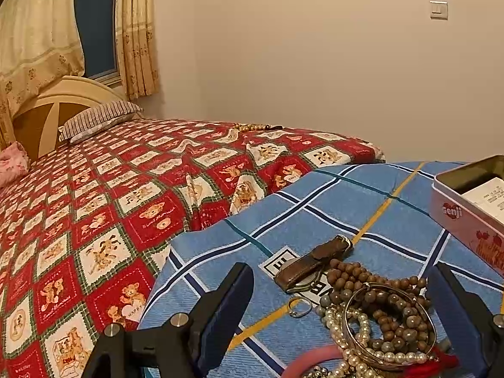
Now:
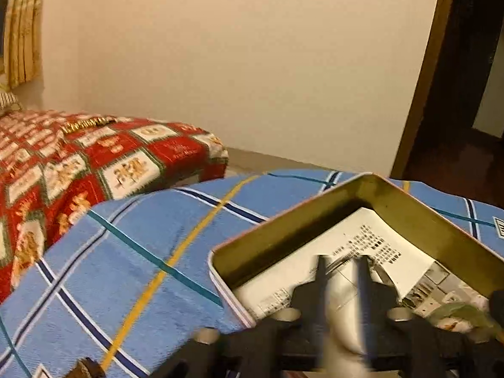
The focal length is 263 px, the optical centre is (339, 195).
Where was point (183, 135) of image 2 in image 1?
[351, 140]
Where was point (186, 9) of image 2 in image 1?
[309, 42]
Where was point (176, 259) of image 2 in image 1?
[397, 193]
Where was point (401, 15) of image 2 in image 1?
[499, 46]
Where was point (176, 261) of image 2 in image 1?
[398, 194]
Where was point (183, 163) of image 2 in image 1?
[363, 156]
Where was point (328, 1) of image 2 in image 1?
[437, 35]
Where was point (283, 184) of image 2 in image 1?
[447, 165]
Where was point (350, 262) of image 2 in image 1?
[494, 202]
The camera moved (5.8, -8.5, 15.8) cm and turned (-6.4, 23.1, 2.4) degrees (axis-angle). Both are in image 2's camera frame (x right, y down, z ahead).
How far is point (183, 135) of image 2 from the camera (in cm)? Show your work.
In image 1: (351, 140)
Lens distortion: too large to triangulate
Depth ≈ 39.1 cm
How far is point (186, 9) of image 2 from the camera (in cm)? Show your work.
In image 1: (309, 42)
Lens distortion: too large to triangulate
Depth ≈ 86.9 cm
